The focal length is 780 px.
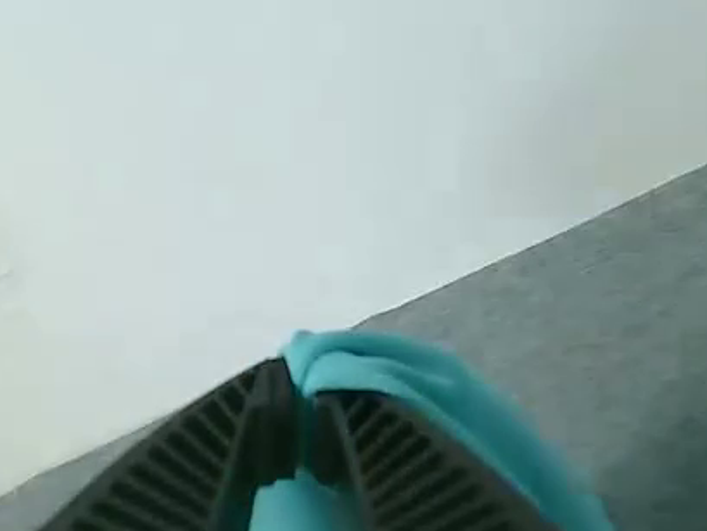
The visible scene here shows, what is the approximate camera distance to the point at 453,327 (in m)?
0.476

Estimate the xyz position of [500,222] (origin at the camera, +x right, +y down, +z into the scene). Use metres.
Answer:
(0.099, -0.029, 0.534)

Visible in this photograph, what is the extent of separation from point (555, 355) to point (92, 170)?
10.96 inches

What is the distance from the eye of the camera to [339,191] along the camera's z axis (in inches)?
19.45

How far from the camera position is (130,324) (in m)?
0.539

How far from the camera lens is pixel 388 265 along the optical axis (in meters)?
0.540

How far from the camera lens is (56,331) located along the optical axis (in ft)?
1.726

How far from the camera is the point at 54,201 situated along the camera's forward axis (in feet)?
1.469

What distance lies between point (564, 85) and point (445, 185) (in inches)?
3.76

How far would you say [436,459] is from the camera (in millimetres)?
105

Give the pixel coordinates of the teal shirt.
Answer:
(415, 391)

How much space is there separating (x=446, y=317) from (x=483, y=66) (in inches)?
5.90

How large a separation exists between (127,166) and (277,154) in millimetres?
87

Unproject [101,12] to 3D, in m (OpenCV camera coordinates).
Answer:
(-0.121, -0.121, 0.371)

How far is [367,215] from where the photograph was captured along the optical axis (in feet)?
1.687

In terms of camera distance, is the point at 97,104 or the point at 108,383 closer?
the point at 97,104

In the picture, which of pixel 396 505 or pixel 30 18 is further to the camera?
pixel 30 18

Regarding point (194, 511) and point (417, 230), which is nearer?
point (194, 511)
